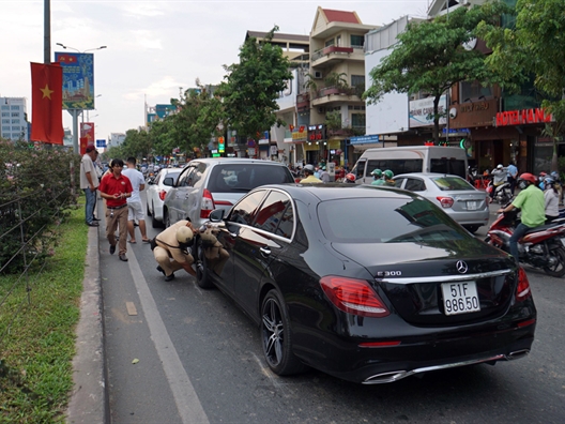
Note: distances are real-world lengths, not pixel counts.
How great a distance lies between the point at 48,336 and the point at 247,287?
1.86 meters

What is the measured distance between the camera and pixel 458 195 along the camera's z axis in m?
12.0

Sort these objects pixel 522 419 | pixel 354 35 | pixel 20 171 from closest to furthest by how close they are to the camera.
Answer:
pixel 522 419
pixel 20 171
pixel 354 35

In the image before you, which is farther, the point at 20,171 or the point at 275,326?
the point at 20,171

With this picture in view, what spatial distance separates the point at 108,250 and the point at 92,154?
3277 mm

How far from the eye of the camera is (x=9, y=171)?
24.7 ft

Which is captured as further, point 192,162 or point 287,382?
point 192,162

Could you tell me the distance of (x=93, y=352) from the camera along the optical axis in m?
4.71

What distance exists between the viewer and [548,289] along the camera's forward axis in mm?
7588

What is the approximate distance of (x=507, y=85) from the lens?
2190 centimetres

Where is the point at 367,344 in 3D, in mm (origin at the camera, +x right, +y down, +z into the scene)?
(544, 845, 3509)

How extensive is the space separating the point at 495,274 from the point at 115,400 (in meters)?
2.94

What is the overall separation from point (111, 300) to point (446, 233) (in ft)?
14.5

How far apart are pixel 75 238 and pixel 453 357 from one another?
30.7 feet

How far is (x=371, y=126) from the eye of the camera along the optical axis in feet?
123

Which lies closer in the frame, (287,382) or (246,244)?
(287,382)

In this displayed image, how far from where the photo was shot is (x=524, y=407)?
389cm

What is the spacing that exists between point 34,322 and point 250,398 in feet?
8.46

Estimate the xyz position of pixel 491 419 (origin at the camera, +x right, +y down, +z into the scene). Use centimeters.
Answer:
(142, 141, 372)

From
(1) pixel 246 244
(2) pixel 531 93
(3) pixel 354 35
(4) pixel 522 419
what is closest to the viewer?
(4) pixel 522 419

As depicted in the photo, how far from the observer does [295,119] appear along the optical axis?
5314 cm

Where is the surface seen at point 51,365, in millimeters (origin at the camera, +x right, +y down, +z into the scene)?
(-1822, 1213, 4379)

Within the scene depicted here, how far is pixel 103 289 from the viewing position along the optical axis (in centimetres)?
755
